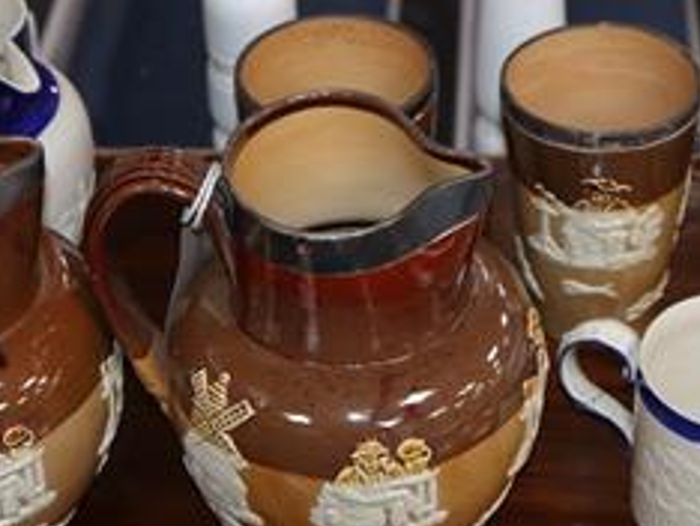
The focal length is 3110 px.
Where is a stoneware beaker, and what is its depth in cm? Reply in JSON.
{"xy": [599, 165], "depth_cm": 114.9}
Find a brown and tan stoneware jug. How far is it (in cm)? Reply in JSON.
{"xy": [336, 339], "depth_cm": 104.3}
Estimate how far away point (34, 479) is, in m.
1.078
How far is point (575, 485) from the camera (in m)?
1.167
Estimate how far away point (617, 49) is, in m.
1.210
